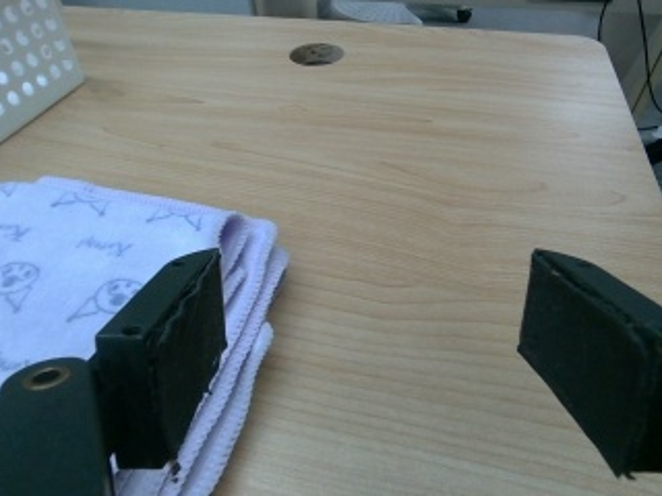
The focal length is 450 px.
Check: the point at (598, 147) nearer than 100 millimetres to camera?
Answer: no
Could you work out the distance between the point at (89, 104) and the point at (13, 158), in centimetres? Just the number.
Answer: 7.6
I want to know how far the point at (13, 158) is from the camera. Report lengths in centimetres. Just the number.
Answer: 30.5
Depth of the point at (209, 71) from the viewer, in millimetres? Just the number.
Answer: 387
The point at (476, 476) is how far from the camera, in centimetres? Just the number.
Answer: 15.2
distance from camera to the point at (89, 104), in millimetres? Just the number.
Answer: 354
